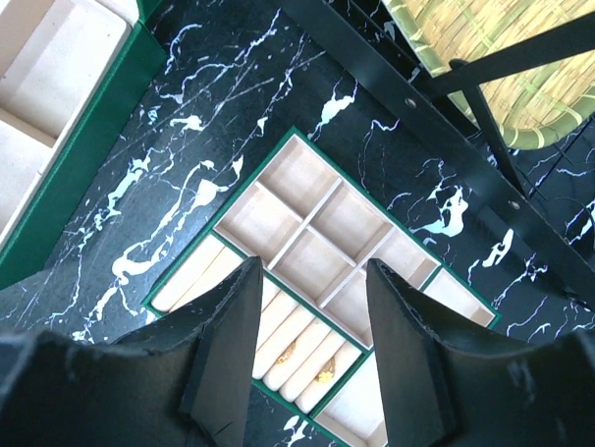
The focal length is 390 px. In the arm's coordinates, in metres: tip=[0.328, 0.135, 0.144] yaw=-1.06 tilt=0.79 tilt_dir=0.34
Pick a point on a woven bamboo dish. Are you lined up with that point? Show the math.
Woven bamboo dish: pixel (455, 17)
Where the gripper would land if lowered vertically: (284, 225)
Gap right in the image ≈ 0.109 m
Gap up in the image ≈ 0.138 m
Image right, in the arm's axes = (cos(yaw), sin(yaw)) = (cos(-1.06), sin(-1.06)) = (0.489, -0.872)
Image up, in the arm's axes = (-sin(yaw), cos(yaw)) = (0.872, 0.489)
Move = gap right × image right + gap up × image up = 0.109 × (0.489, -0.872) + 0.138 × (0.872, 0.489) = (0.174, -0.028) m
Target = tip + move = (0.328, 0.135) + (0.174, -0.028) = (0.502, 0.107) m
Length of the move = √(0.174² + (-0.028)²) = 0.176 m
Lined up (within 0.02 m)? 0.176 ≥ 0.02, so no
